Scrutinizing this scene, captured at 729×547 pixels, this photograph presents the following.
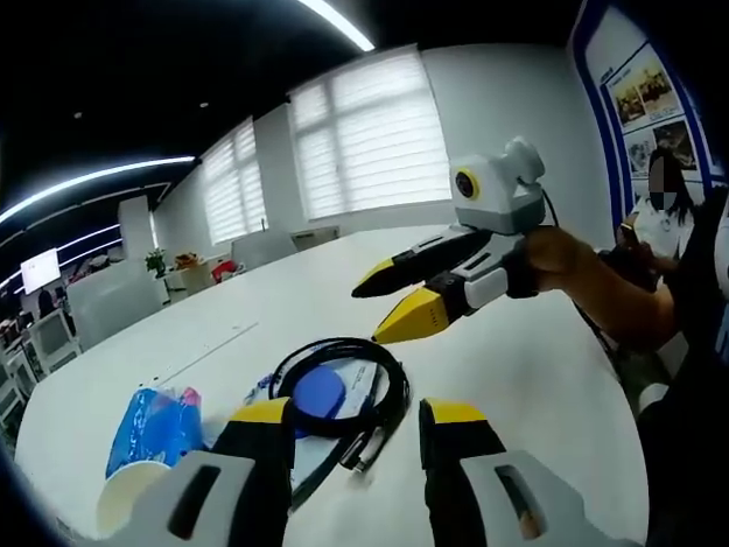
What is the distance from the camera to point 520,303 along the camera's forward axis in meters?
0.339

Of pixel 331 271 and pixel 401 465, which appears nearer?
pixel 401 465

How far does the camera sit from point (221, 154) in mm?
3144

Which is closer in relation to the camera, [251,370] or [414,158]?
[251,370]

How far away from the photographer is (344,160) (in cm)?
236.7

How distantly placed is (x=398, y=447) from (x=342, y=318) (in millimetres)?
266

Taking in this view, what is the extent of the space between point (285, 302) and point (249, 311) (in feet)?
0.292

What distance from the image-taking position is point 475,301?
0.148 meters

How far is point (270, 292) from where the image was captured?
643 mm

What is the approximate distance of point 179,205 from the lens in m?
4.065

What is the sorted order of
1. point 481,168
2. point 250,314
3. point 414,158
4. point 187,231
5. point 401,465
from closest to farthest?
point 401,465 < point 481,168 < point 250,314 < point 414,158 < point 187,231

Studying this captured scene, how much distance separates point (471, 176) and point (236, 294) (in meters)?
0.725

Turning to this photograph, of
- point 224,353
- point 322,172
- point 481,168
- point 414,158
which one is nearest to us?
point 481,168

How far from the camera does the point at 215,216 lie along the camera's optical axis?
3.577 metres

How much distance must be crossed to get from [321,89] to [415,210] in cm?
178.3

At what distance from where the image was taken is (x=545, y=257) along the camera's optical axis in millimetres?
159

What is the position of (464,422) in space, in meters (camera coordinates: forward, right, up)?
(0.077, 0.039, -0.057)

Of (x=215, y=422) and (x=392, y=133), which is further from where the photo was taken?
(x=392, y=133)

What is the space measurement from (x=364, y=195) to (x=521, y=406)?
7.910 feet

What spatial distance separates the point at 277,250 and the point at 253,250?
6.35 inches

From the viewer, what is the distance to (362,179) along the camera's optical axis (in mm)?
2350

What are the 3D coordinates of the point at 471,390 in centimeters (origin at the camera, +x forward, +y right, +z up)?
(19.8, 10.1, -10.8)

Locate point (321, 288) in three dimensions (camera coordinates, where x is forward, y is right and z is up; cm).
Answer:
(59.6, -10.5, -3.7)
